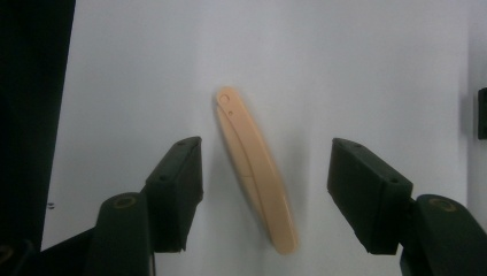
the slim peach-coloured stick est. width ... 18 mm
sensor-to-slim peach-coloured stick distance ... 113 mm
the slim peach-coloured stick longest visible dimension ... 82 mm
